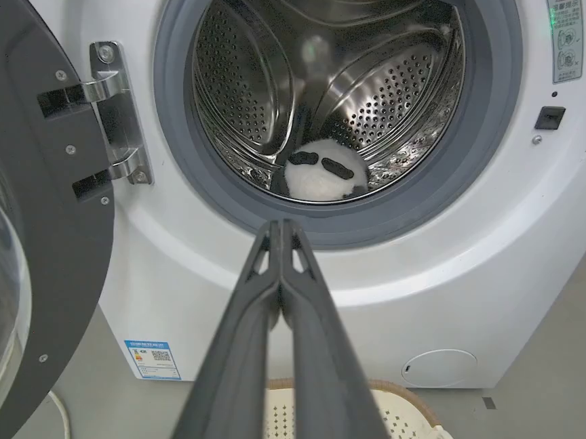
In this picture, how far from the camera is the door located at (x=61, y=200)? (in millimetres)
271 millimetres
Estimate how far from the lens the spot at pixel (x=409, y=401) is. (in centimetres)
42.6 centimetres
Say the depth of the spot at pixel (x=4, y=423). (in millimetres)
277 millimetres
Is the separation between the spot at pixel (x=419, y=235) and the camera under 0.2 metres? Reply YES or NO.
NO
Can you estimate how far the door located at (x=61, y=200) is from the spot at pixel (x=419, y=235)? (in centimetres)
36.7 centimetres
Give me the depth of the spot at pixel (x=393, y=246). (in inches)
16.0 inches
